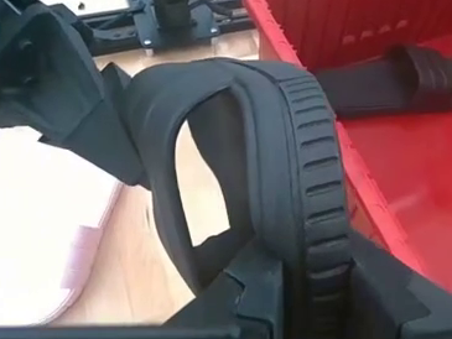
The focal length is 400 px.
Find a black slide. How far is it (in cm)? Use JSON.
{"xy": [417, 82], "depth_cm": 56.8}
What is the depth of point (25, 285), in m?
0.43
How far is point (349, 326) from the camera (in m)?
0.09
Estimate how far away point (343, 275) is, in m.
0.09
